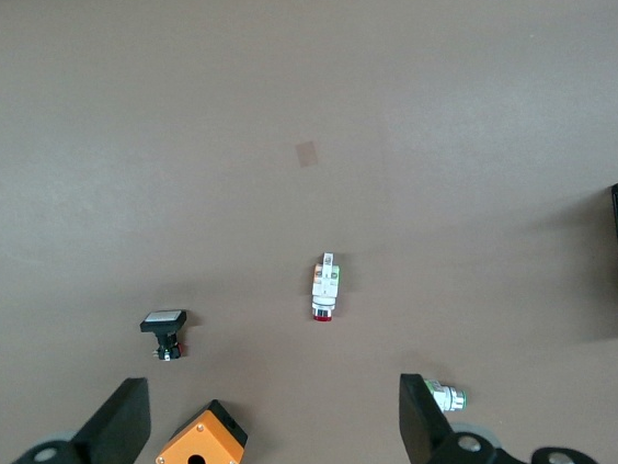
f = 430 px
Point column 571, row 225 — depth? Reply in plain English.
The range from the camera to point column 571, row 225 is 0.528 m.
Taking depth into account, what's the distance between point column 495, row 461 and point column 381, row 102? Reply in plain English.
Point column 495, row 461 and point column 381, row 102 sit about 0.478 m from each other.
How far into the scene is the orange box at column 203, row 457, counting from the camera? Reply in plain English.
The distance between the lens and the orange box at column 203, row 457 is 0.498 m.
How far away does point column 237, row 434 sit from the point where this was shot? Reply in plain English.
Point column 237, row 434 sits 0.545 m from the camera.
0.7 m — is point column 315, row 217 closer than that to the camera?
Yes.
In terms of distance to the camera, which is greater: point column 327, row 6 or point column 495, row 461? Reply in plain English.
Checking point column 327, row 6 against point column 495, row 461, the farther from the camera turns out to be point column 327, row 6.
